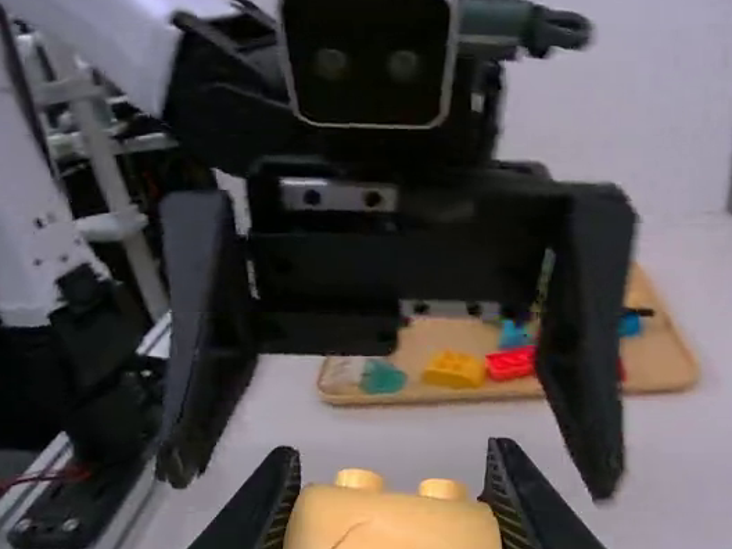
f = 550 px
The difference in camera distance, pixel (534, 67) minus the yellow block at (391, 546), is 26.0 inches.
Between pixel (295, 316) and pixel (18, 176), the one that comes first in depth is pixel (295, 316).
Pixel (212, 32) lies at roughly 9.4 inches from the camera.
